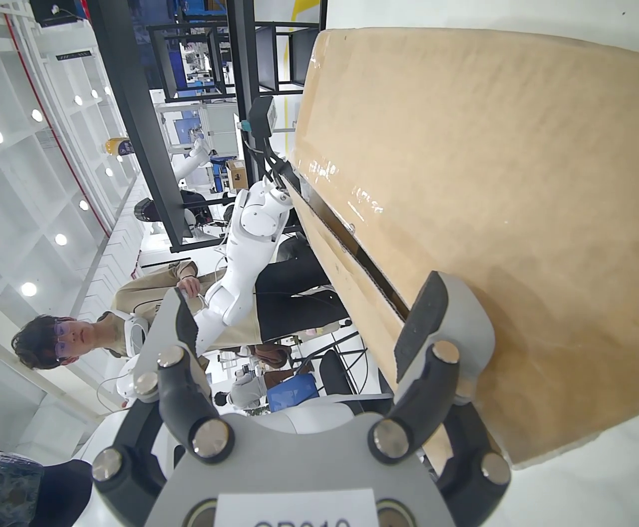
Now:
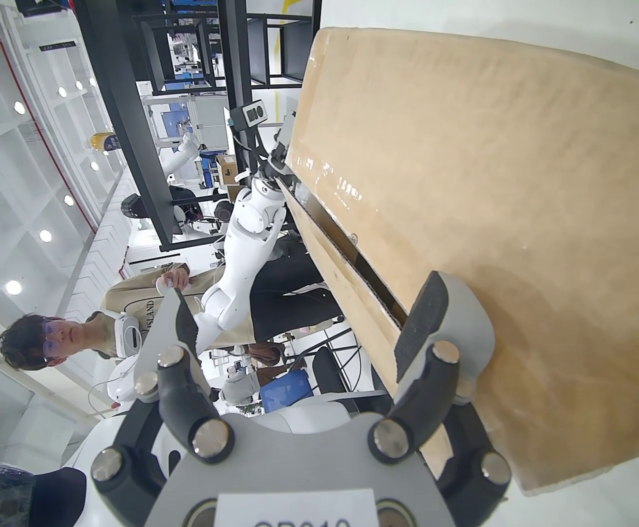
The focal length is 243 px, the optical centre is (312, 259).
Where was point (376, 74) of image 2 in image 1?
[371, 72]
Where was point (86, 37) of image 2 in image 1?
[102, 46]
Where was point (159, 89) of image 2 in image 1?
[171, 97]
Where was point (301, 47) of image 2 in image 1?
[309, 54]
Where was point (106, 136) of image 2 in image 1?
[120, 141]
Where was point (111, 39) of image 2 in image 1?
[125, 48]
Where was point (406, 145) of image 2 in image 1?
[398, 137]
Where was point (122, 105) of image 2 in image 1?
[136, 111]
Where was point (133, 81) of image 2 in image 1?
[147, 89]
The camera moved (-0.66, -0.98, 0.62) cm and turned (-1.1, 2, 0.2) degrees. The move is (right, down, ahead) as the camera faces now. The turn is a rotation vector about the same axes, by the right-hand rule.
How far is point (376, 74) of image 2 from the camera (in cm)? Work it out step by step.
Same point in image 1: (371, 72)
Lens distortion: too large to triangulate
Depth ~ 13.8 cm
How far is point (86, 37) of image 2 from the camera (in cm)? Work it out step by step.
Same point in image 1: (102, 46)
Lens distortion: too large to triangulate
Depth ~ 46.2 cm
